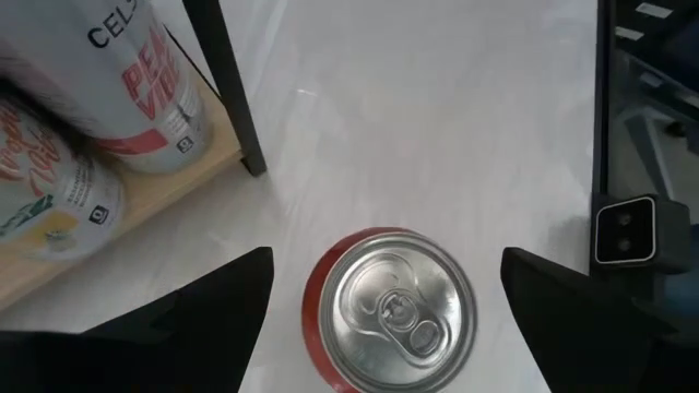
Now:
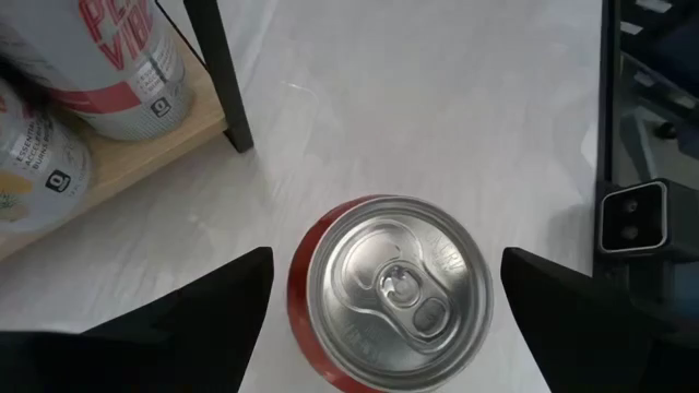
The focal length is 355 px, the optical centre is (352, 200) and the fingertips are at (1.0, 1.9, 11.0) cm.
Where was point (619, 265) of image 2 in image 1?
[614, 275]
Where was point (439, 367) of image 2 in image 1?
[433, 380]
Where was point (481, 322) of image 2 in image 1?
[469, 342]
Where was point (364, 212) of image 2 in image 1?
[368, 245]
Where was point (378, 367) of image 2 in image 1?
[381, 381]
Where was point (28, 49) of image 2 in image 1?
[81, 111]
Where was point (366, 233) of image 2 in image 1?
[369, 263]
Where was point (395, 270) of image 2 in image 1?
[394, 297]
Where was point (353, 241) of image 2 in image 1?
[358, 272]
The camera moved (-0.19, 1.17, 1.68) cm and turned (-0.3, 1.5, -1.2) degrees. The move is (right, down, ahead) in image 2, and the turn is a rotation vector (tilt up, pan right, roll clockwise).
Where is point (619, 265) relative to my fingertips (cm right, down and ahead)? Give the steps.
Same point in image 1: (614, 275)
Lens distortion: small
Without the rotation = (614, 275) rotated by (0.3, -1.5, 1.2) degrees = (598, 277)
Parallax in x = 598 − 619 = -21 px
Pixels from centre = 598 − 352 = 246 px
Depth = (focal length × move right − pixels from centre × move ahead) ÷ parallax = (355 × (-0.19) − 246 × 1.68) ÷ (-21) = (-67.45 − 413.28) ÷ (-21) = -480.73 ÷ (-21) = 22.9 cm
Right of the camera ≈ 17.5 cm
Down from the camera ≈ 4.3 cm
Offset = (right, down, depth) − fingertips = (17.5, 4.3, 22.9) − (1.0, 1.9, 11.0) = (16.5, 2.4, 11.9) cm
Would closing now pinch that exact spot? no
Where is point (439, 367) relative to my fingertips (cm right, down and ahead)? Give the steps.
Same point in image 1: (433, 380)
Lens distortion: small
Without the rotation = (433, 380) rotated by (0.3, -1.5, 1.2) degrees = (419, 378)
Parallax in x = 419 − 439 = -20 px
Pixels from centre = 419 − 352 = 67 px
Depth = (focal length × move right − pixels from centre × move ahead) ÷ parallax = (355 × (-0.19) − 67 × 1.68) ÷ (-20) = (-67.45 − 112.56) ÷ (-20) = -180.01 ÷ (-20) = 9.0 cm
Right of the camera = (x − centre x) × depth ÷ focal length = (439 − 352) × 9.0 ÷ 355 = 2.2 cm
Down from the camera = (y − centre y) × depth ÷ focal length = (367 − 200) × 9.0 ÷ 355 = 4.2 cm
Offset = (right, down, depth) − fingertips = (2.2, 4.2, 9.0) − (1.0, 1.9, 11.0) = (1.2, 2.3, -2.0) cm
Would closing now pinch that exact spot? maybe
